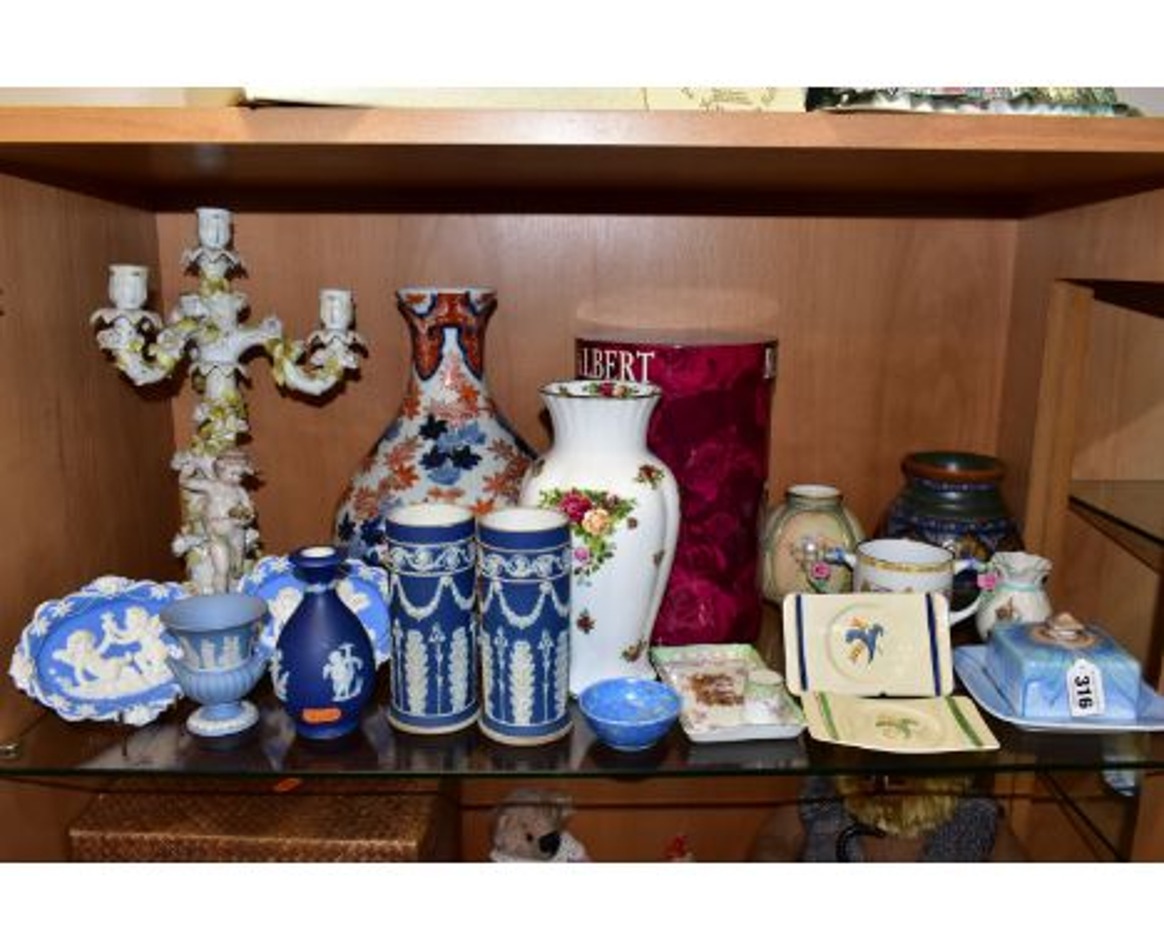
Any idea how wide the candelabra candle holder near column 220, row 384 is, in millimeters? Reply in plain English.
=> The span of the candelabra candle holder near column 220, row 384 from edge to edge is 172 mm.
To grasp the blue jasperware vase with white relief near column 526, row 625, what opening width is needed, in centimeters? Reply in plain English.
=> The blue jasperware vase with white relief near column 526, row 625 has a width of 6.1 cm.
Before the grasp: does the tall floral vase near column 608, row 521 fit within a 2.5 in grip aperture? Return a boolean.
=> False
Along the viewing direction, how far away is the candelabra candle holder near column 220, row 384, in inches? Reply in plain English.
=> The distance from the camera to the candelabra candle holder near column 220, row 384 is 48.3 in.
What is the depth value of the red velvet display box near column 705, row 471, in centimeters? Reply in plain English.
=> The estimated depth of the red velvet display box near column 705, row 471 from the camera is 121.4 cm.
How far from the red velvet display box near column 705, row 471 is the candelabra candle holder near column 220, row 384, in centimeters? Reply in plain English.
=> The real-world distance between the candelabra candle holder near column 220, row 384 and the red velvet display box near column 705, row 471 is approximately 39.1 cm.
